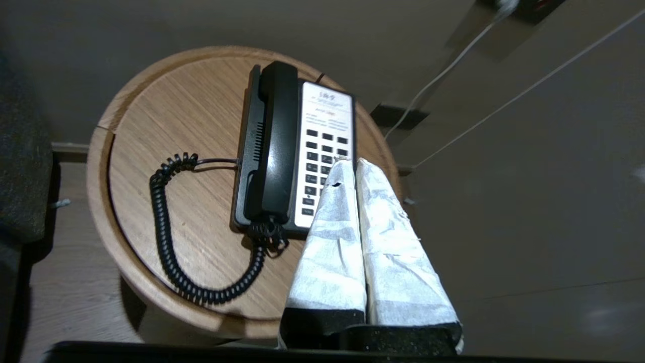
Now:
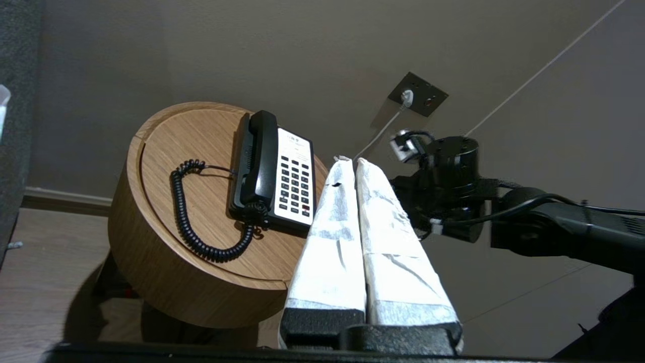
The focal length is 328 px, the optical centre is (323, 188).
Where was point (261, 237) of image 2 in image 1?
[278, 253]
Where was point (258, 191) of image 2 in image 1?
[266, 201]
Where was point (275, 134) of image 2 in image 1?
[297, 97]
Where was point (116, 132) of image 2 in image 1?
[119, 87]
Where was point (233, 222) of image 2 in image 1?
[239, 237]
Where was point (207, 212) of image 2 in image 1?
[203, 228]
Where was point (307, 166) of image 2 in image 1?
[346, 139]
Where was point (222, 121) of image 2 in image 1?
[229, 74]
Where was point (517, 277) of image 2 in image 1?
[635, 257]
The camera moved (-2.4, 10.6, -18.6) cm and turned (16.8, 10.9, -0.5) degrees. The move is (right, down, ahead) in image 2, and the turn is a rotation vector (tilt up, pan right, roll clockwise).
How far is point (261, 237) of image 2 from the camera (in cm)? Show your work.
Match in image 1: (278, 253)
Lens distortion: small
Without the rotation = (278, 253) rotated by (-16.8, -10.9, 0.5) degrees = (201, 368)
Parallax in y = 368 - 237 = 131 px
Pixels from centre = 368 - 188 = 180 px
Depth = (focal length · move down - pixels from centre · move ahead) / parallax = (328 · 10.6 - 180 · (-18.6)) / 131 = (3476.8 - (-3348)) / 131 = 6824.8 / 131 = 52.1 cm
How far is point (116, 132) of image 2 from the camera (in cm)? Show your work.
Match in image 1: (119, 87)
Lens distortion: small
Without the rotation = (119, 87) rotated by (-16.8, -10.9, 0.5) degrees = (34, 177)
Parallax in x = 34 - 116 = -82 px
Pixels from centre = 34 - 323 = -289 px
Depth = (focal length · move right - pixels from centre · move ahead) / parallax = (328 · (-2.4) - (-289) · (-18.6)) / (-82) = (-787.2 - 5375.4) / (-82) = -6162.6 / (-82) = 75.2 cm
